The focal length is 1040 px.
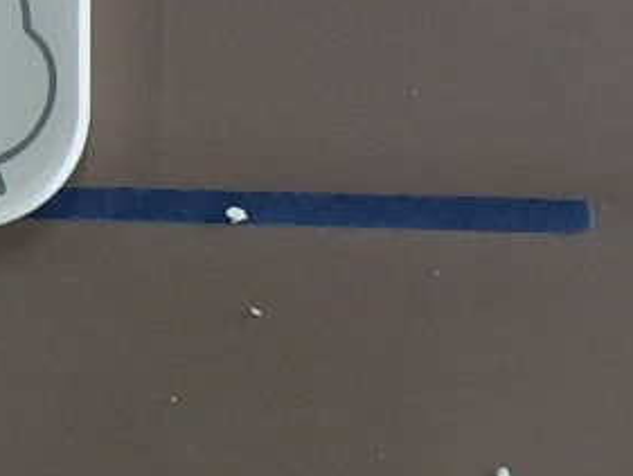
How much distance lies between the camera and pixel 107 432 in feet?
1.00

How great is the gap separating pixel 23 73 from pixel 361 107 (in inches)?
3.88

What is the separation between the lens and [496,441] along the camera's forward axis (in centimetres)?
29.2

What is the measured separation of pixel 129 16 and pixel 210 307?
8.8 centimetres

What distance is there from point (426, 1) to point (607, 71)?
55 millimetres

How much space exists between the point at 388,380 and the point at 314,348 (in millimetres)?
23

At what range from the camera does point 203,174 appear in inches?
11.95

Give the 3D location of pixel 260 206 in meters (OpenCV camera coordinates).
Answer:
(-0.016, -0.009, 0.301)

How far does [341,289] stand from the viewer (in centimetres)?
29.8

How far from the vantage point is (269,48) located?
11.91 inches

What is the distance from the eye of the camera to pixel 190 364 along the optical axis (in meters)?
0.30

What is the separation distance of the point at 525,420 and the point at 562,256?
48 mm

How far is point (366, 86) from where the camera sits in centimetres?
29.9

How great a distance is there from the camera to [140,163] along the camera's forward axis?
0.31m

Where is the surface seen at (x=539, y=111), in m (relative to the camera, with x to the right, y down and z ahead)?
(0.063, -0.036, 0.293)

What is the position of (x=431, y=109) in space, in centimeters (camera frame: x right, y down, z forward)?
(3.3, -3.7, 29.6)

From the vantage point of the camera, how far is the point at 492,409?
0.29m

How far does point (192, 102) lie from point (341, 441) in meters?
0.11
